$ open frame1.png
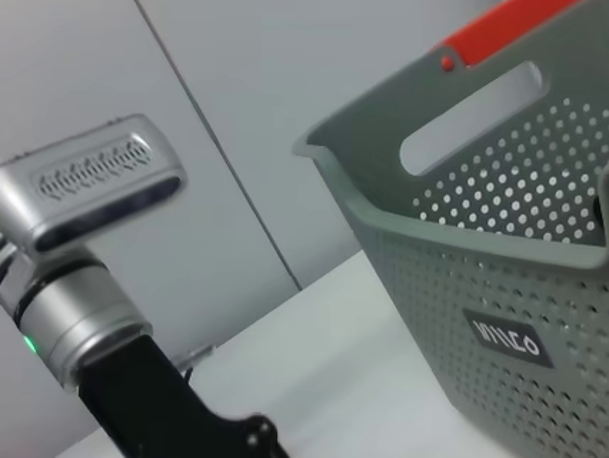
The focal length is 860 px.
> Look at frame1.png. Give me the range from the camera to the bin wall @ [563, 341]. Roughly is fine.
33 centimeters
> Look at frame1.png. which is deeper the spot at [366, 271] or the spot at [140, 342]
the spot at [366, 271]
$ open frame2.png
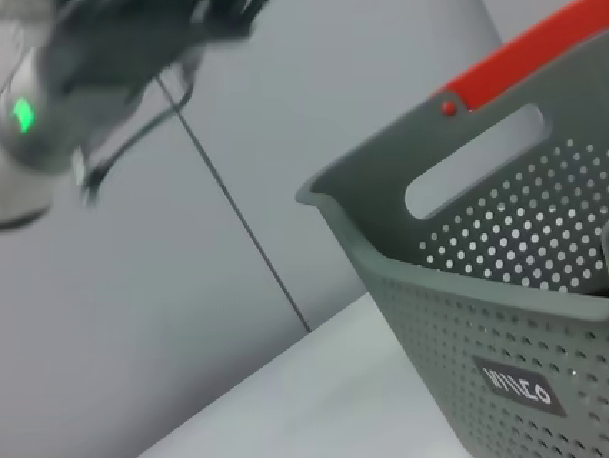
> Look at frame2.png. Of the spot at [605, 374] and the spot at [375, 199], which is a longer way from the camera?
the spot at [375, 199]
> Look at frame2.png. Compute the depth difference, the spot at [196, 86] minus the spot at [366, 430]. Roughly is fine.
24 centimeters
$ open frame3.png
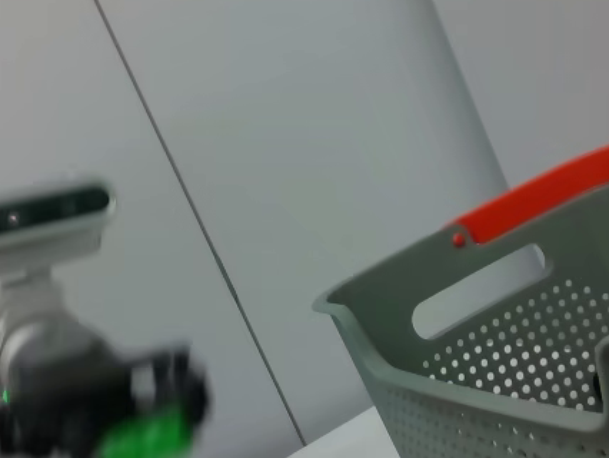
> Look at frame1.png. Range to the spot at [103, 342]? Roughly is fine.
43 centimeters
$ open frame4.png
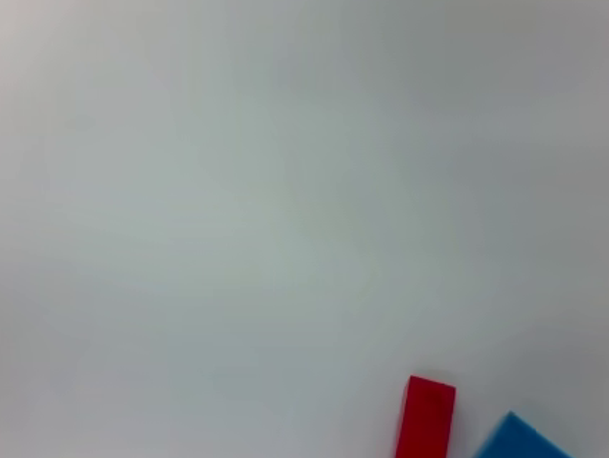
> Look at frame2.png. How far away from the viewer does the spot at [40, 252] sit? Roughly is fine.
83 centimeters
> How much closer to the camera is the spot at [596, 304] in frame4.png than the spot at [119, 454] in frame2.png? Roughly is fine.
57 centimeters
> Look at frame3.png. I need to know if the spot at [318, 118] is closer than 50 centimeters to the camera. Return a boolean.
false
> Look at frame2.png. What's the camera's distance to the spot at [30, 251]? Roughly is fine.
82 centimeters
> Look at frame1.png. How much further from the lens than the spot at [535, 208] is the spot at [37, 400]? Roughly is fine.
27 centimeters
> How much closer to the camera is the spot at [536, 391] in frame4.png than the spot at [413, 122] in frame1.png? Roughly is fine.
25 centimeters
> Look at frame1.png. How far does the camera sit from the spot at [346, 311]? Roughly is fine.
76 centimeters
